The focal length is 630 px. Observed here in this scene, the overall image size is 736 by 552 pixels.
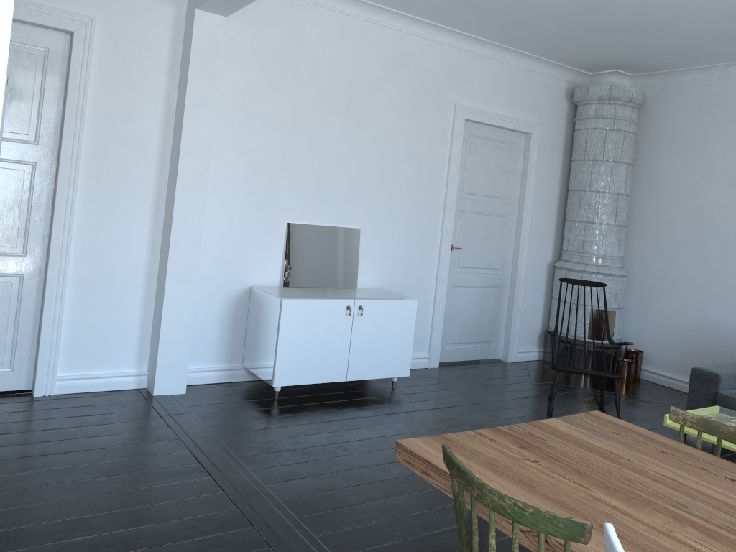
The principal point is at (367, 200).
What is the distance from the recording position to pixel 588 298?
6271 mm

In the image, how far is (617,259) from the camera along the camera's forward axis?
6.35 meters

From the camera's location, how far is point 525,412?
4832 mm

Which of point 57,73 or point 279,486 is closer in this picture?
point 279,486

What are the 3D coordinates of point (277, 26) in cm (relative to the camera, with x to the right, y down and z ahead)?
(-70, -134, 487)

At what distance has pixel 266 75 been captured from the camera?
4841mm

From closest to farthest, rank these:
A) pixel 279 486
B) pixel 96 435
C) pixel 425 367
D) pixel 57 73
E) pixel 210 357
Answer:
pixel 279 486
pixel 96 435
pixel 57 73
pixel 210 357
pixel 425 367

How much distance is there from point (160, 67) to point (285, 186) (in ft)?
4.19

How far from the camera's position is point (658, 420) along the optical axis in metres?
5.00

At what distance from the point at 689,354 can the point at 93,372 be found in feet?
17.1

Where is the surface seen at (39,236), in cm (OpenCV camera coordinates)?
(-212, 23, 409)

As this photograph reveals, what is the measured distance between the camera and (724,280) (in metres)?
5.80

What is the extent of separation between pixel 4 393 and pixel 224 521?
2189 mm

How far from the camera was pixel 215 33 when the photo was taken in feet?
14.4

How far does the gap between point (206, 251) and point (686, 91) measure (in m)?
4.85

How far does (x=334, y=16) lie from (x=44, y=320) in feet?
10.1

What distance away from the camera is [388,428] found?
4.15 m

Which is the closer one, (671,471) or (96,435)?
(671,471)

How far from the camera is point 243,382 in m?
4.84

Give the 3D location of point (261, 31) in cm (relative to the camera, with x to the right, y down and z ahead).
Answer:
(-81, -128, 480)

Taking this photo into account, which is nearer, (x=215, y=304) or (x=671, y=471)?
(x=671, y=471)

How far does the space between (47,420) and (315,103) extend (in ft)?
9.47

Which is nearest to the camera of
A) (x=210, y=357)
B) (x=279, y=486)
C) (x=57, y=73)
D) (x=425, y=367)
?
(x=279, y=486)
